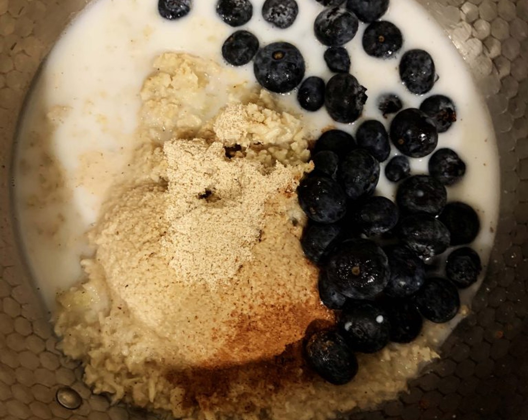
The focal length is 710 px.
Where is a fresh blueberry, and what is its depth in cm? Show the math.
Pixel: (358, 269)
Edge pixels: (328, 258), (388, 280)
Size in the image = √((388 − 328)² + (280 − 258)²) = 64 px
Real size ≈ 1.7 cm
Distance = focal length × real size / size in the image = 710 × 1.7 / 64 = 18.9 cm
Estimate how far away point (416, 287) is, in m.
0.20
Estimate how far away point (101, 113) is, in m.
0.22
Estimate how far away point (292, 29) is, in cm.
21.9
